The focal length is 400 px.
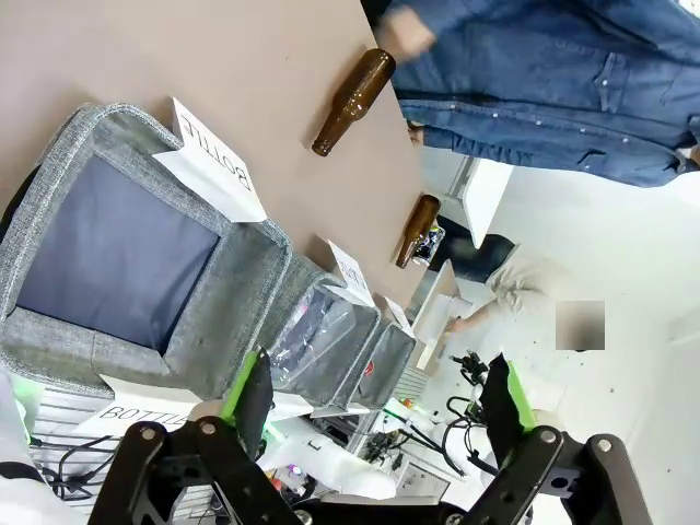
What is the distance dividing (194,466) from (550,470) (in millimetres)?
94

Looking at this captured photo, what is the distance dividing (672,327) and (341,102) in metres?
3.793

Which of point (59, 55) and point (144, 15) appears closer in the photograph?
point (59, 55)

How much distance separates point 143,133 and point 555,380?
3.595 metres

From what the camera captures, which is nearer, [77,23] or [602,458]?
[602,458]

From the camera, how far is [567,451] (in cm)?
9.0

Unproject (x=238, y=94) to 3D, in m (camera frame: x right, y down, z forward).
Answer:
(-0.129, -0.201, 0.416)

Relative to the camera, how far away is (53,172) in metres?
0.220

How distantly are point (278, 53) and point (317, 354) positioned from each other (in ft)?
1.768

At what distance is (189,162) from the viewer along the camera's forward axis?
0.313m

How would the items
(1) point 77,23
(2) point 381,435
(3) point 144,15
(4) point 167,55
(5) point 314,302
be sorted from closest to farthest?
(1) point 77,23 < (3) point 144,15 < (4) point 167,55 < (5) point 314,302 < (2) point 381,435

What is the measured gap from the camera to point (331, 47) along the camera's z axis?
50.5 centimetres

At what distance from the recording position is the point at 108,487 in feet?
0.230

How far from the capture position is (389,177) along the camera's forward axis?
79.8 centimetres

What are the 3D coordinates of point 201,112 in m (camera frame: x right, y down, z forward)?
(-0.161, -0.169, 0.385)

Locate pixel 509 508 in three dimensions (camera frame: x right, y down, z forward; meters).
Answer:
(0.035, 0.053, 0.072)

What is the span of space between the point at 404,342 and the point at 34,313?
3.017 feet

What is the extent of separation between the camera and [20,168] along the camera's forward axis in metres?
0.243

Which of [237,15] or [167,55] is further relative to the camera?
[237,15]

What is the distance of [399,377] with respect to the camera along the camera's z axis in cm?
104.6

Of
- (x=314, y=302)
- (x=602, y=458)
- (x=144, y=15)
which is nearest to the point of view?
(x=602, y=458)

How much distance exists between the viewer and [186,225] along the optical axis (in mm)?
428

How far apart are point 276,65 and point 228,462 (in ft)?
1.537
